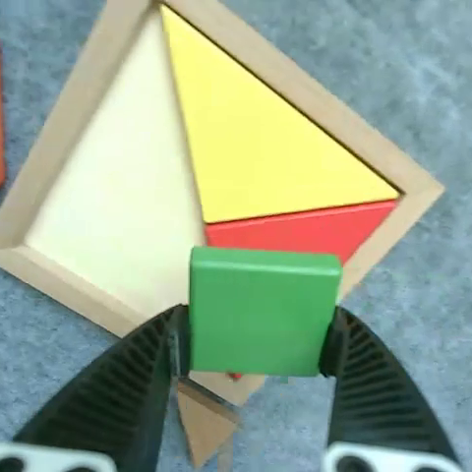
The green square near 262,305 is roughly 3.7 centimeters across.
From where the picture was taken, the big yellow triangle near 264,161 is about 14.7 centimeters away.
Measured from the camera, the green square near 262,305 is 11.6 centimeters away.
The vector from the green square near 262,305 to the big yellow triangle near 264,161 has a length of 5.3 centimeters.
